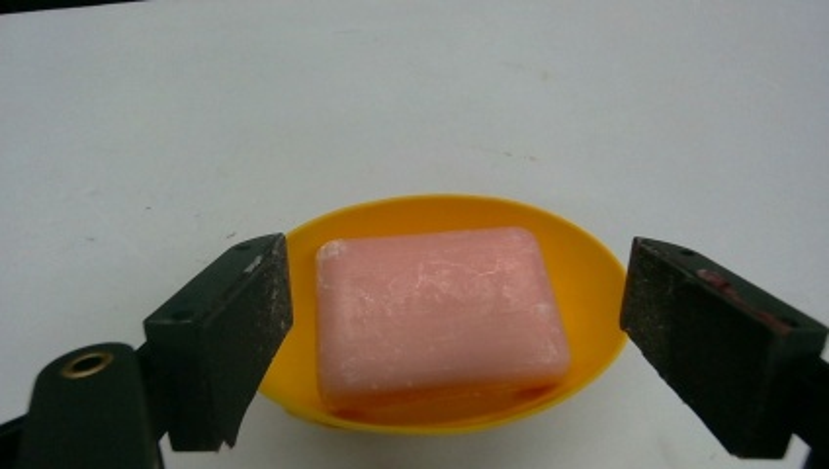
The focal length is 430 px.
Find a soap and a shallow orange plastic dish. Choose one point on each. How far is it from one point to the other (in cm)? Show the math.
Soap: at (440, 331), depth ≈ 12.5 cm
Shallow orange plastic dish: at (585, 268), depth ≈ 14.8 cm
Difference across the image ≈ 5.4 cm
Depth difference = 14.8 − 12.5 = 2.3 cm
Total distance = √(difference across the image² + depth difference²) = √(5.4² + 2.3²) = 5.9 cm
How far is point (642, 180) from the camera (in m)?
0.230
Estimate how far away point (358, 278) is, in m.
0.133
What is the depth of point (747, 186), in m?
0.234
